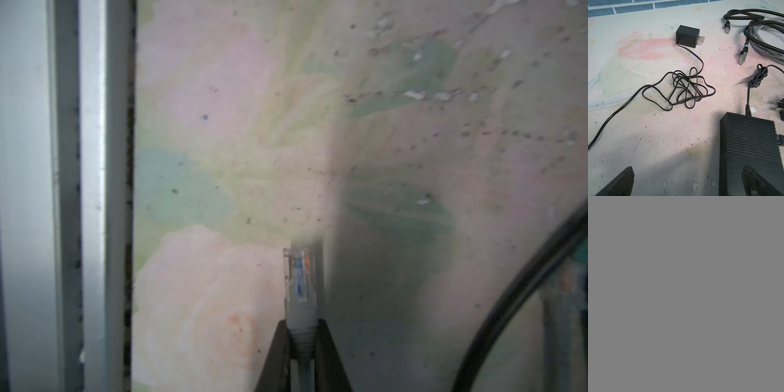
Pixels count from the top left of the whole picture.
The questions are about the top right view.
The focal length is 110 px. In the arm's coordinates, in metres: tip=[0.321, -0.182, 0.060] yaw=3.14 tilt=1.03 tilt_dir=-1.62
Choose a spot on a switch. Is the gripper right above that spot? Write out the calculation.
Switch: pixel (750, 144)
Going straight down, the gripper lands at: (682, 174)
Offset right in the picture ~ 0.081 m
Offset up in the picture ~ 0.027 m
Picture right, in the arm's axes = (cos(yaw), sin(yaw)) = (cos(3.14), sin(3.14)) = (-1.000, 0.002)
Picture up, in the arm's axes = (-sin(yaw), cos(yaw)) = (-0.002, -1.000)
Move = offset right * picture right + offset up * picture up = 0.081 * (-1.000, 0.002) + 0.027 * (-0.002, -1.000) = (-0.081, -0.027) m
New position = tip + move = (0.321, -0.182) + (-0.081, -0.027) = (0.240, -0.209) m
Length of the move = sqrt((-0.081)**2 + (-0.027)**2) = 0.085 m
Lined up (within 0.02 m)? 0.085 >= 0.02, so no
